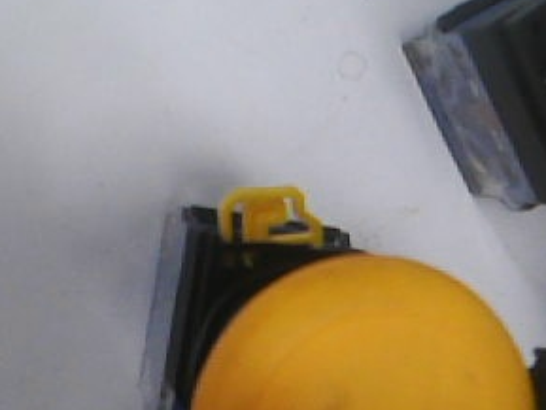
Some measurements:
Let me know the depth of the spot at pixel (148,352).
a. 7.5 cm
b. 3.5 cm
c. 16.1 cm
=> c.
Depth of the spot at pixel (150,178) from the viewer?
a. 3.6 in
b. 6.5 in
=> b.
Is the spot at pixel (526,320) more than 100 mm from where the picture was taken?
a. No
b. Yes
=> b.
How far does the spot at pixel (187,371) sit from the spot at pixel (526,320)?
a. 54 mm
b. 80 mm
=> b.
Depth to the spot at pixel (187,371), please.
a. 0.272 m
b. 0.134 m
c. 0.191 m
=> b.
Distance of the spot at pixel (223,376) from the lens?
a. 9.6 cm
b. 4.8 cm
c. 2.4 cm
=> a.
